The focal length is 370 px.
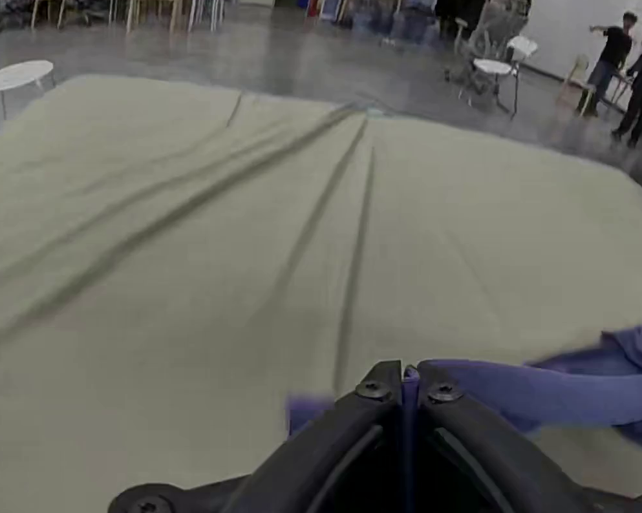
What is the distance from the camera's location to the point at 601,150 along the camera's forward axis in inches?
116.18

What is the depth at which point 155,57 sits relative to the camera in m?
2.65

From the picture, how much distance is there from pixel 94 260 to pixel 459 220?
1.941 ft

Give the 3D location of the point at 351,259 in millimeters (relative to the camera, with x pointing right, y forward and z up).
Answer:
(42, 521, -4)

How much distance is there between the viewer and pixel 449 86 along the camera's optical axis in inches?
135.76

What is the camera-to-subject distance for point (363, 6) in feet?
16.14

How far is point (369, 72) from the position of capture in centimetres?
325.8

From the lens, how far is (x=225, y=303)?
438 mm

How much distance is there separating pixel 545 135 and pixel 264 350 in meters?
3.47

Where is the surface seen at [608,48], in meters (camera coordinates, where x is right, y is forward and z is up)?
(4.059, 3.565, 3.018)

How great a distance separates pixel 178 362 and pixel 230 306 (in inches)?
3.71

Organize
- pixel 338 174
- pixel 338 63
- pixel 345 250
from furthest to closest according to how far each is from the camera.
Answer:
pixel 338 63 → pixel 338 174 → pixel 345 250

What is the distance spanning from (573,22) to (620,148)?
4.02 metres

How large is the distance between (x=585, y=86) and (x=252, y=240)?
5.80m

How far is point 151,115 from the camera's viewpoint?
0.77m

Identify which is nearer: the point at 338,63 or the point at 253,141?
the point at 253,141

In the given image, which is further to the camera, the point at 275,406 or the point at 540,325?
the point at 540,325

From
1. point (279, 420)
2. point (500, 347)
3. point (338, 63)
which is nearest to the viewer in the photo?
point (279, 420)

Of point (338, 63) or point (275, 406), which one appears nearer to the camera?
point (275, 406)

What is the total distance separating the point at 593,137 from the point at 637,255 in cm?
383.4

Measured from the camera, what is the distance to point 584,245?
0.63 meters

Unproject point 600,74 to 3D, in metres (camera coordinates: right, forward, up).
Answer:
(3.996, 3.812, 2.647)

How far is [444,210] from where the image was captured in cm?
65.0
